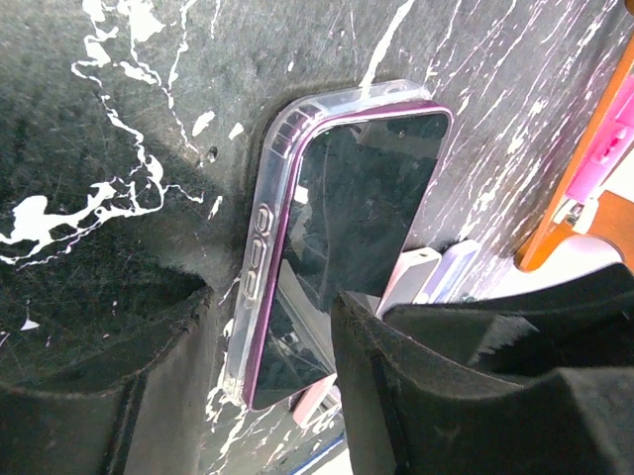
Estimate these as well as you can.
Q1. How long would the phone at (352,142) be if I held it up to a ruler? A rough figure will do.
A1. 5 inches

